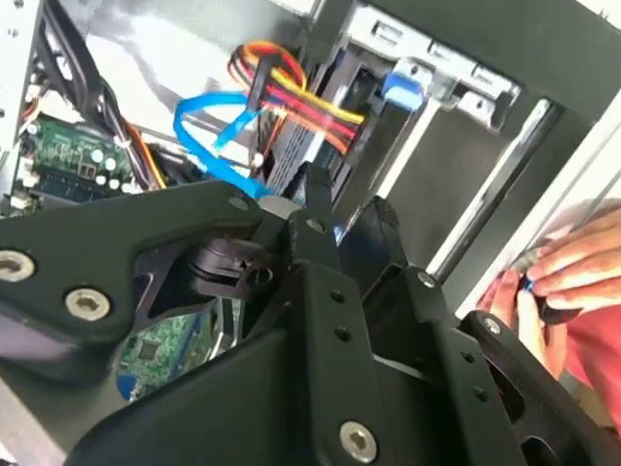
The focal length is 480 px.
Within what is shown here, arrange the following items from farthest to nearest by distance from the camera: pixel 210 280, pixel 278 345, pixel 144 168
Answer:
1. pixel 144 168
2. pixel 210 280
3. pixel 278 345

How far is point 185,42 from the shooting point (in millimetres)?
324

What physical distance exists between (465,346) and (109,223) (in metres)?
0.07

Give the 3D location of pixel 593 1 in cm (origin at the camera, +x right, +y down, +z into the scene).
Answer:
(21.5, -17.6, 35.8)

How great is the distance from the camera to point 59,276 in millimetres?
69

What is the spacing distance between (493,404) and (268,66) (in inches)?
6.32

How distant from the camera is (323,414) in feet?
0.21

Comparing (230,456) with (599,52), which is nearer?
(230,456)

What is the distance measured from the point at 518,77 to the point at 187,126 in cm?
23.9

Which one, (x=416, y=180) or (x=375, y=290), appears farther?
(x=416, y=180)

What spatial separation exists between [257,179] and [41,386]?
0.808 ft

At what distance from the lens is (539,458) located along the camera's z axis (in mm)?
94

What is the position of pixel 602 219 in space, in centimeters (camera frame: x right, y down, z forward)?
(27.9, -1.3, 45.3)

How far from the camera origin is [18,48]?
0.17 meters

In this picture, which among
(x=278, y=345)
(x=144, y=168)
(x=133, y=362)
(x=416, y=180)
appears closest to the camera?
(x=278, y=345)

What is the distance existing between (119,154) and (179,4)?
0.11 m

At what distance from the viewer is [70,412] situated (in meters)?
0.06

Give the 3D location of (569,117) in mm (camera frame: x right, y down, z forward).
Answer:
(112, -50, 205)

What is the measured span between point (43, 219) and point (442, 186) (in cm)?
23.4

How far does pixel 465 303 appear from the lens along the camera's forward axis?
0.826 ft

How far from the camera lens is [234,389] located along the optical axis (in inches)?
2.78

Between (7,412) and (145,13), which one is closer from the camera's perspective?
(7,412)

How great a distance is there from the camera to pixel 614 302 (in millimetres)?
423
